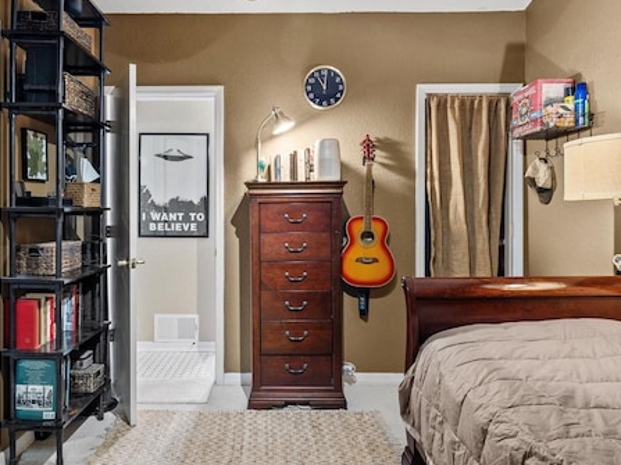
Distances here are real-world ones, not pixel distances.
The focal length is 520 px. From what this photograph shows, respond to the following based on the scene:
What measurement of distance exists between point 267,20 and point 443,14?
124 cm

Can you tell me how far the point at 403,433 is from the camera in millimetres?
2925

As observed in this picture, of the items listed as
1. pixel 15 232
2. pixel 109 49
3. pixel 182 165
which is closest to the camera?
pixel 15 232

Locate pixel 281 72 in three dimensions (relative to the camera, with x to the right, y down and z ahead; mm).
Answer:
(-208, -1126, 3610)

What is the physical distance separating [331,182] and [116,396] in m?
1.84

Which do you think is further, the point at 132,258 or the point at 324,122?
the point at 324,122

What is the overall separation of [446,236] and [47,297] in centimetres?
257

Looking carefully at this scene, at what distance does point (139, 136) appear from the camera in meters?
4.60

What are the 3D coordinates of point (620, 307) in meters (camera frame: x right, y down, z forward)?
(1.37, 0.33, 2.46)

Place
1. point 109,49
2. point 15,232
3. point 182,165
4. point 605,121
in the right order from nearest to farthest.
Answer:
point 15,232
point 605,121
point 109,49
point 182,165

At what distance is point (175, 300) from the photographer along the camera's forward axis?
4.74 metres

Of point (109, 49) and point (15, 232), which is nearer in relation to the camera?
point (15, 232)

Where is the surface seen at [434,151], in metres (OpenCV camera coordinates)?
(0.85, -0.56, 3.68)

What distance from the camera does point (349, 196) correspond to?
3.68 meters

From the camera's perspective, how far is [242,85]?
3596mm

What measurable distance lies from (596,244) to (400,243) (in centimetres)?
119

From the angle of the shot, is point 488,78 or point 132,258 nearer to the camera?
point 132,258

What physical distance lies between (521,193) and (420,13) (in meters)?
1.45

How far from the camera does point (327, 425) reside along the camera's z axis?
299 centimetres

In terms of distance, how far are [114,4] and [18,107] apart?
1.48 metres

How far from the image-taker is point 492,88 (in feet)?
12.2

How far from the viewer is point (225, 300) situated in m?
3.67

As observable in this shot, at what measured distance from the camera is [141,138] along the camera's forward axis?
4609mm
